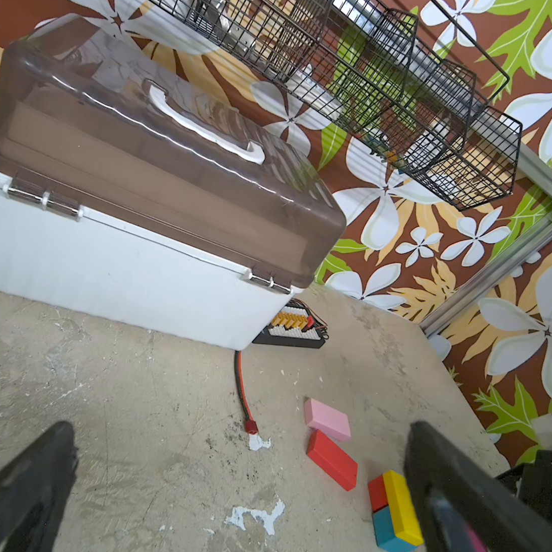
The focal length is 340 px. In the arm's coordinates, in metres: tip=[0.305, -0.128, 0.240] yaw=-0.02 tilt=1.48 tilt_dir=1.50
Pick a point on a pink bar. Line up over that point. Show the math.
Pink bar: at (322, 416)
Spot straight below the gripper: below the picture
Offset right in the picture ≈ 0.249 m
Offset up in the picture ≈ 0.203 m
Picture right, in the arm's axes = (cos(yaw), sin(yaw)) = (cos(-0.02), sin(-0.02)) = (1.000, -0.020)
Picture up, in the arm's axes = (-sin(yaw), cos(yaw)) = (0.020, 1.000)
Move = offset right × picture right + offset up × picture up = 0.249 × (1.000, -0.020) + 0.203 × (0.020, 1.000) = (0.253, 0.198) m
New position = tip + move = (0.305, -0.128) + (0.253, 0.198) = (0.558, 0.070) m
Length of the move = √(0.253² + 0.198²) = 0.321 m
Lined up before moving (within 0.02 m)? 0.321 ≥ 0.02, so no
